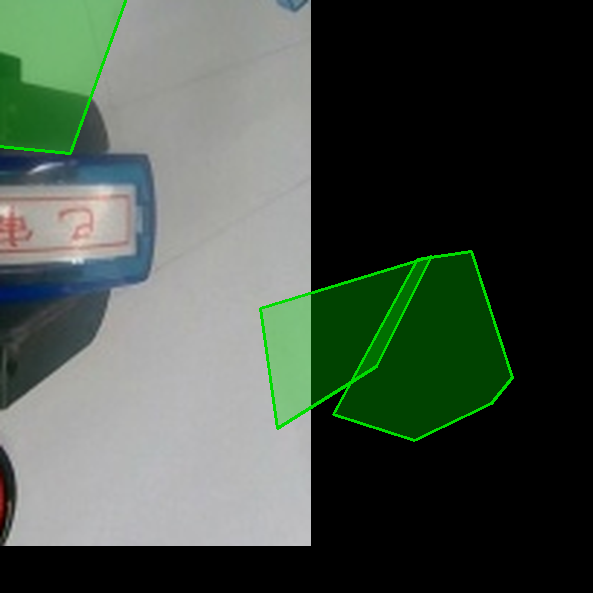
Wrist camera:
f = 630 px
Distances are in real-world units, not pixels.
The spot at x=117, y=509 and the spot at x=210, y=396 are 3.3 inches apart.
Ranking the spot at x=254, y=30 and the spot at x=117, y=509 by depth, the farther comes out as the spot at x=254, y=30.
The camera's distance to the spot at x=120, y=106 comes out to 13.0 inches.
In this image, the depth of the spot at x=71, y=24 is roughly 11.9 inches.
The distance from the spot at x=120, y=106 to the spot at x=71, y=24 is 2.0 inches.
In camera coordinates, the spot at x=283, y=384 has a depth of 17.5 inches.
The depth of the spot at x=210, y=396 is 15.6 inches.
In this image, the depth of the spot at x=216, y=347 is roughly 15.6 inches.
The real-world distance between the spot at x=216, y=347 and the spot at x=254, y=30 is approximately 8.0 inches.
